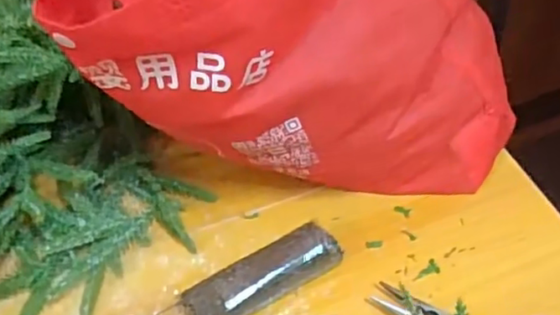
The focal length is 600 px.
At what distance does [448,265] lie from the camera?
1.427 feet

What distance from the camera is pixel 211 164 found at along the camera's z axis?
0.52 meters

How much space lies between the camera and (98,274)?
450mm

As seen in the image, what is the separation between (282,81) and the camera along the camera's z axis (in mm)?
387

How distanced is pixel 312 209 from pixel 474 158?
136 millimetres

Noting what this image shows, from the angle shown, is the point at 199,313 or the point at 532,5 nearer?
the point at 199,313

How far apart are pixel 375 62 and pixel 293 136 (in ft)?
0.25

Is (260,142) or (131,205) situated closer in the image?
(260,142)

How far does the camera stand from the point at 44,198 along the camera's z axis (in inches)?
20.19

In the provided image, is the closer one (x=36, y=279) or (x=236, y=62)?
(x=236, y=62)

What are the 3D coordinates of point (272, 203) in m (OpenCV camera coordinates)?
(-0.006, 0.038, 0.492)

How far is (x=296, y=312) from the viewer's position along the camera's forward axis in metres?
0.42

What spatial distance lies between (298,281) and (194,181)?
136mm

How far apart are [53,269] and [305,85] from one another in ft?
0.76

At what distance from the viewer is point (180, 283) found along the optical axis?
0.44 meters

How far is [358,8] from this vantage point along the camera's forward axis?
40.8cm

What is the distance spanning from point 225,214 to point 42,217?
0.14 meters

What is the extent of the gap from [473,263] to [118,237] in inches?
10.49

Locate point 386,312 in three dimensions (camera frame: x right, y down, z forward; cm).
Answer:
(7.5, 10.9, 41.0)

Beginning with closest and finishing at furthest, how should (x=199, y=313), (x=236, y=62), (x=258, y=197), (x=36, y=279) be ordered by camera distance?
(x=236, y=62) < (x=199, y=313) < (x=36, y=279) < (x=258, y=197)

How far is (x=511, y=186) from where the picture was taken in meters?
0.48

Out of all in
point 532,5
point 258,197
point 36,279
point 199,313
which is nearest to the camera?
point 199,313

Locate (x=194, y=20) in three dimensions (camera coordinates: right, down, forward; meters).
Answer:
(-0.044, -0.071, 0.328)
